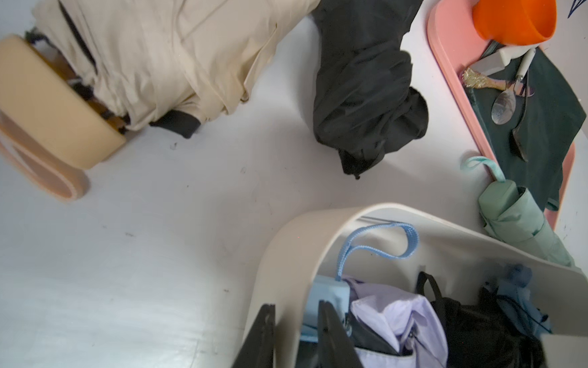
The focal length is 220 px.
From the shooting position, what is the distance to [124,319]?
0.122 m

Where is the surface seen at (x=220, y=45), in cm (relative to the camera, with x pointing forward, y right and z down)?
(11.4, -3.7, -6.5)

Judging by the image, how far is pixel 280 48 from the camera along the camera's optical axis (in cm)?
17.3

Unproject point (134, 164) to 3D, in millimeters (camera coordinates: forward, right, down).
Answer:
(128, -89, -10)

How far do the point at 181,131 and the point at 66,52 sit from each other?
2.00 inches

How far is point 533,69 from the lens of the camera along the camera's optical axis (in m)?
0.371

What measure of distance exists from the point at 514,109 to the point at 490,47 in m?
0.094

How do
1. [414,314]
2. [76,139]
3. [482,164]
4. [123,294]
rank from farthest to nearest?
[482,164], [414,314], [123,294], [76,139]

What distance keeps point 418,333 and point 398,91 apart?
0.145 m

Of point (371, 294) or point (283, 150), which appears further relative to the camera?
point (283, 150)

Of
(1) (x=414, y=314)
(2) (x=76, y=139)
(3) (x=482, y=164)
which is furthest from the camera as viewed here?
(3) (x=482, y=164)

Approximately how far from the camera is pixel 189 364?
134mm

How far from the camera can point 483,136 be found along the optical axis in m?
0.277

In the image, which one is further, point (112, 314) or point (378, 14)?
point (378, 14)

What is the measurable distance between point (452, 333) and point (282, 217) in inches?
6.78

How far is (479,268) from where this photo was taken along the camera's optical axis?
269 millimetres

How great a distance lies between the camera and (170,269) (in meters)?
0.132

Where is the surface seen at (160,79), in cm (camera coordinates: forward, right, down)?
(10.8, -6.3, -4.7)

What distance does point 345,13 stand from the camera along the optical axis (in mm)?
149

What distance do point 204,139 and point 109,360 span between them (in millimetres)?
122

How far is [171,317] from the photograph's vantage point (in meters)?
0.131

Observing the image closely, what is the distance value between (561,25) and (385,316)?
1.984 feet
